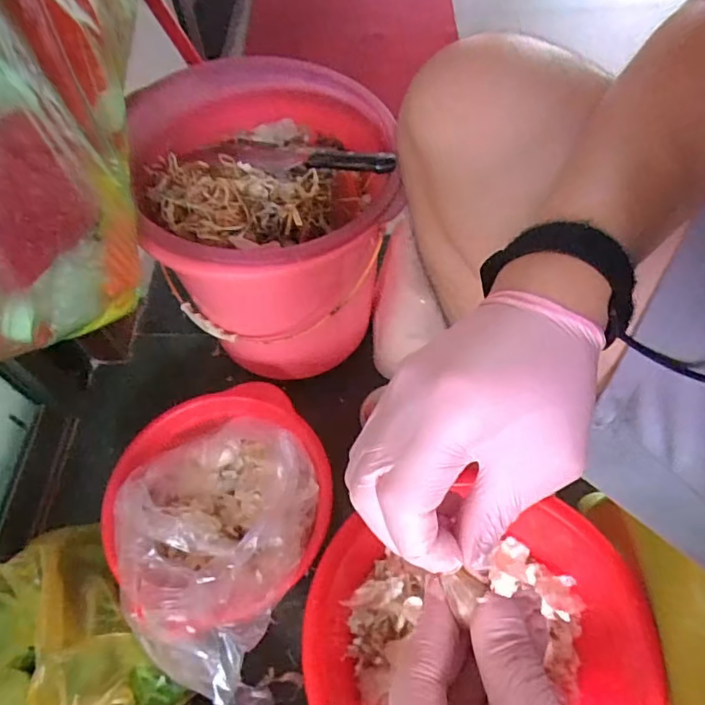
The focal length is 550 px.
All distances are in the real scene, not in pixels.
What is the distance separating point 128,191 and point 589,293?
36.9 centimetres

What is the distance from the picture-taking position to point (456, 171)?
40.4cm

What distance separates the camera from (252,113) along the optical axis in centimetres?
75.3

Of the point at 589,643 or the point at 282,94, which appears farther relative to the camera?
the point at 282,94

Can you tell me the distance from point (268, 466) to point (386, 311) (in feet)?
0.871

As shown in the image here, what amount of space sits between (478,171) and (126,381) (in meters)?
0.683

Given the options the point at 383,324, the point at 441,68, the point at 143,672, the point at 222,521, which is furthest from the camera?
the point at 383,324

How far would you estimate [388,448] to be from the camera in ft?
0.695

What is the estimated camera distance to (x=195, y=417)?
2.369 ft

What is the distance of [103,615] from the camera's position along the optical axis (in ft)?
2.041

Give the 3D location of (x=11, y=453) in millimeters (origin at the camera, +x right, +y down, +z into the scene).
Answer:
(-458, 135, 729)

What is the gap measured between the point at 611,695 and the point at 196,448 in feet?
1.809

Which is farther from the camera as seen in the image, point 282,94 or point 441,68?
point 282,94

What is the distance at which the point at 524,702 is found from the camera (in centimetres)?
18.1

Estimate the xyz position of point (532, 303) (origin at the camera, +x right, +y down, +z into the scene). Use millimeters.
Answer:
(79, -22, 242)

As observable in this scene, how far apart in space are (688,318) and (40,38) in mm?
464

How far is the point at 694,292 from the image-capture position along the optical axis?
0.366 meters

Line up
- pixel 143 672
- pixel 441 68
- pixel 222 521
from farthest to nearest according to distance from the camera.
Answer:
1. pixel 222 521
2. pixel 143 672
3. pixel 441 68

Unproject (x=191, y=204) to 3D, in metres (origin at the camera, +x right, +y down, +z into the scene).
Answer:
(-0.173, -0.160, 0.582)

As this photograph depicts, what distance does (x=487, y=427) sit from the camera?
8.13 inches

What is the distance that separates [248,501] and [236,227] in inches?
13.80

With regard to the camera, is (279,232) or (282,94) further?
(282,94)

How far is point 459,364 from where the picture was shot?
0.709 ft
